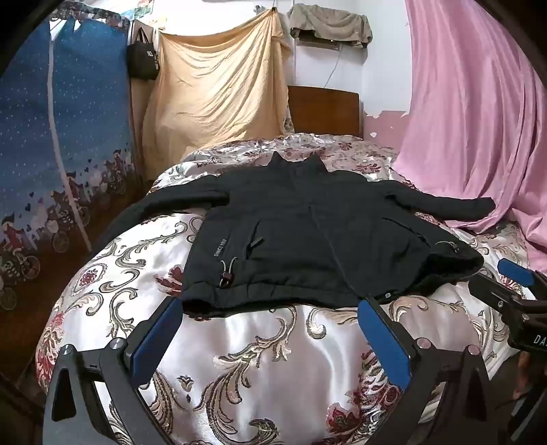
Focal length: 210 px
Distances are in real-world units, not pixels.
<question>How far is pixel x=198, y=286 away from pixel x=99, y=267?</question>
<answer>Measured in 3D, the distance from pixel x=198, y=286 to pixel x=99, y=267 is 19.0 cm.</answer>
<question>What depth would a depth sensor at the camera report for pixel x=198, y=286?</question>
<answer>Relative to the camera, pixel x=198, y=286 sits at a depth of 22.8 cm.</answer>
<question>Distance of pixel x=364, y=110 from the lens?</question>
<answer>Along the camera's viewing axis, pixel x=364, y=110 is 169.5 cm out.</answer>
<question>which one closer to camera, pixel x=175, y=354 or pixel x=99, y=267?</question>
<answer>Looking at pixel x=175, y=354 and pixel x=99, y=267, the camera sits closer to pixel x=175, y=354.</answer>
